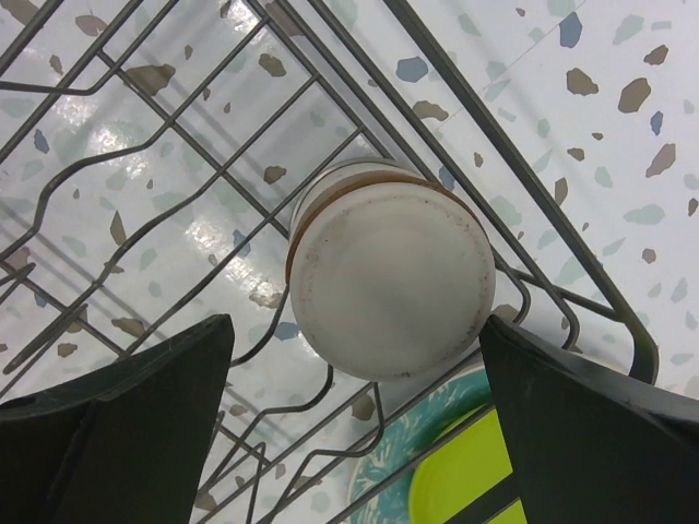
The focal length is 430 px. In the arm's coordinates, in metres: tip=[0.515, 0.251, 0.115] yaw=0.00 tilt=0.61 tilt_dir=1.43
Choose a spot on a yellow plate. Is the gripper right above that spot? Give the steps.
Yellow plate: pixel (457, 474)
Where the gripper would land: (354, 320)
Gap right in the picture ≈ 0.073 m
Gap up in the picture ≈ -0.146 m
Picture right, in the arm's axes = (cos(yaw), sin(yaw)) = (cos(0.00), sin(0.00)) = (1.000, 0.000)
Picture up, in the arm's axes = (-sin(yaw), cos(yaw)) = (0.000, 1.000)
Move = gap right × picture right + gap up × picture up = 0.073 × (1.000, 0.000) + (-0.146) × (0.000, 1.000) = (0.073, -0.146) m
Goal = tip + move = (0.515, 0.251) + (0.073, -0.146) = (0.588, 0.105) m
Distance to move = √(0.073² + (-0.146)²) = 0.163 m
Lined up (within 0.02 m)? 0.163 ≥ 0.02, so no
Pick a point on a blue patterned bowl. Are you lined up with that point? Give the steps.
Blue patterned bowl: pixel (416, 430)
Where the gripper would land: (354, 320)
Gap right in the picture ≈ 0.045 m
Gap up in the picture ≈ -0.110 m
Picture right, in the arm's axes = (cos(yaw), sin(yaw)) = (cos(0.00), sin(0.00)) = (1.000, 0.000)
Picture up, in the arm's axes = (-sin(yaw), cos(yaw)) = (0.000, 1.000)
Move = gap right × picture right + gap up × picture up = 0.045 × (1.000, 0.000) + (-0.110) × (0.000, 1.000) = (0.045, -0.110) m
Goal = tip + move = (0.515, 0.251) + (0.045, -0.110) = (0.560, 0.141) m
Distance to move = √(0.045² + (-0.110)²) = 0.119 m
Lined up (within 0.02 m)? 0.119 ≥ 0.02, so no
